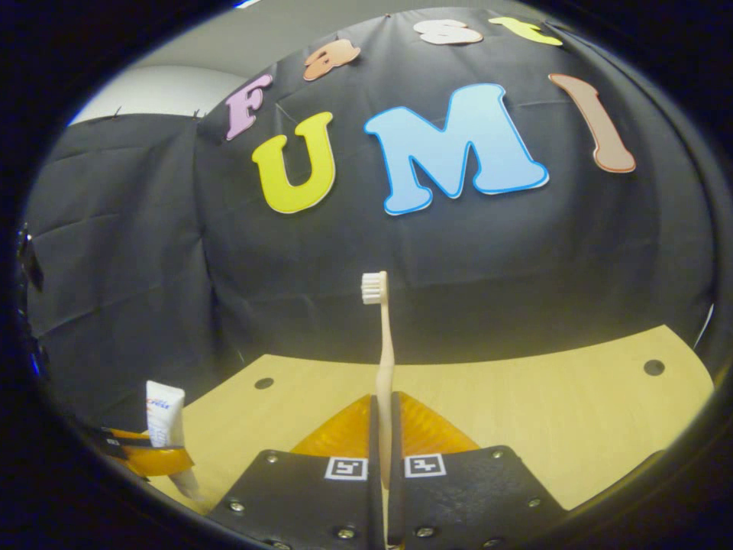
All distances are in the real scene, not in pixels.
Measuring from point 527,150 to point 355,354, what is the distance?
707mm

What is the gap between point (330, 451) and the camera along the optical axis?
0.246 feet

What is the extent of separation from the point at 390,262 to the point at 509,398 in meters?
0.401

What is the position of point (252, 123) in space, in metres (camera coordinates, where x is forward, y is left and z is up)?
(0.693, 0.448, 0.657)

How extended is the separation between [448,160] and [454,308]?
356 mm

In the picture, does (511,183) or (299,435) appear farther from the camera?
(511,183)

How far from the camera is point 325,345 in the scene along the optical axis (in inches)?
27.86

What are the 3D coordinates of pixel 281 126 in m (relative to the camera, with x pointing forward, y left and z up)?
(0.637, 0.290, 0.555)

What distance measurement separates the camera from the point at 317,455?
66mm

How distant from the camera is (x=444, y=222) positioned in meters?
0.473

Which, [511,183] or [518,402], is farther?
[511,183]

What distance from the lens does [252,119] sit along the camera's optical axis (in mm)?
690

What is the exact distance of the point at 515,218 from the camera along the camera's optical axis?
0.395m

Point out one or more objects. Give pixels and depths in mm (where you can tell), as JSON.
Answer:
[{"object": "desktop", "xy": [549, 405], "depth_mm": 243}, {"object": "toothpaste tube", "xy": [163, 412]}, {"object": "toothbrush", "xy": [383, 344]}]

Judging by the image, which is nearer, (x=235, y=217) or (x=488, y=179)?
(x=488, y=179)

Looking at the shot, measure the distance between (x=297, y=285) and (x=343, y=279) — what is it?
0.552ft

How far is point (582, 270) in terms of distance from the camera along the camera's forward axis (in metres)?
0.340

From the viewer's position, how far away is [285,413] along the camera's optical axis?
390mm
